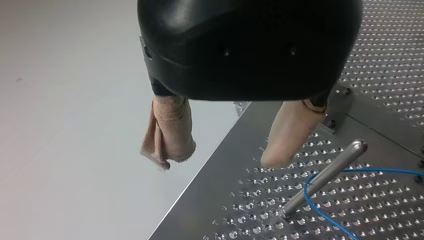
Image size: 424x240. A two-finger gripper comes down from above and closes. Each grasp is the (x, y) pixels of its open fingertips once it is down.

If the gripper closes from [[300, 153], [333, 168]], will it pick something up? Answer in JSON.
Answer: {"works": false, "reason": "finger_hits_object"}

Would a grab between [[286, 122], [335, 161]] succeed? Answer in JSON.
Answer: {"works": false, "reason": "finger_hits_object"}

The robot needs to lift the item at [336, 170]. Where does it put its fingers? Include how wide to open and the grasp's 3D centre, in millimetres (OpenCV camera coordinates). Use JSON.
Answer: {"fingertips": [[336, 192], [338, 137]], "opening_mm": 57, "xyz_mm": [104, 29, 259]}

